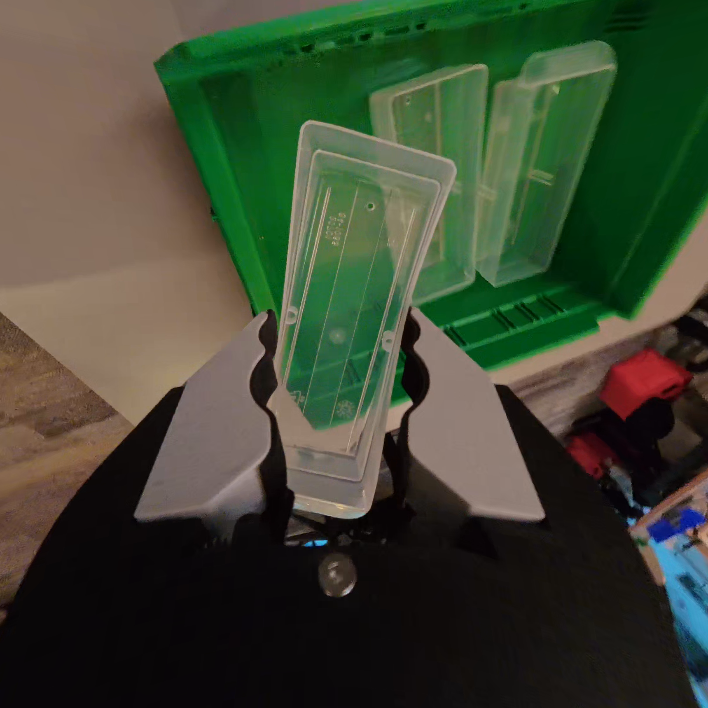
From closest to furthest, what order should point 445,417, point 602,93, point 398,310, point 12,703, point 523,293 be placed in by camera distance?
point 12,703 → point 445,417 → point 398,310 → point 602,93 → point 523,293

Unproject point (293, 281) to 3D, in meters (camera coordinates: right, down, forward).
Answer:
(-0.025, -0.030, 0.134)

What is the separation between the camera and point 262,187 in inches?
8.38

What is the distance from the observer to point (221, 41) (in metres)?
0.092

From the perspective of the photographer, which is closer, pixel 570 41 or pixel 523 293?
pixel 570 41

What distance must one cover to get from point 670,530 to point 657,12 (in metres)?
3.082

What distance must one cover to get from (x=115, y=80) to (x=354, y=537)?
8.963 feet

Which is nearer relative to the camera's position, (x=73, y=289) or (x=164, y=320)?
(x=73, y=289)

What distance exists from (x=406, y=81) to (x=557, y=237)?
0.170 m

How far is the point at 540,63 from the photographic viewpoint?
0.191 m

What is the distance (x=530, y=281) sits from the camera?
1.040 feet

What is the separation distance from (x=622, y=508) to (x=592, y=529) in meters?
3.790

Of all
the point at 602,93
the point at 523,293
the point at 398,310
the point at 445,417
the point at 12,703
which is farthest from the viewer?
the point at 523,293

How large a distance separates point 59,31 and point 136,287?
134 millimetres

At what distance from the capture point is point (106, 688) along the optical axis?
0.039 metres

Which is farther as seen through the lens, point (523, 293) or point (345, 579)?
point (523, 293)

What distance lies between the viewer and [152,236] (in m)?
0.210

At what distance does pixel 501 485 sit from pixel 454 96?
23.7 centimetres

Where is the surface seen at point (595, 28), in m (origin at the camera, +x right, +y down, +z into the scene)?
(0.157, -0.214, 0.218)

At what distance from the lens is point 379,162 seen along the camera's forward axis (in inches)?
4.67

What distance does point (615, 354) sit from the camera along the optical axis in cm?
214.3

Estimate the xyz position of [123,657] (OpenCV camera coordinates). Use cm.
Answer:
(-2.9, 3.8, 4.1)

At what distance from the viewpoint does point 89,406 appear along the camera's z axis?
1091mm
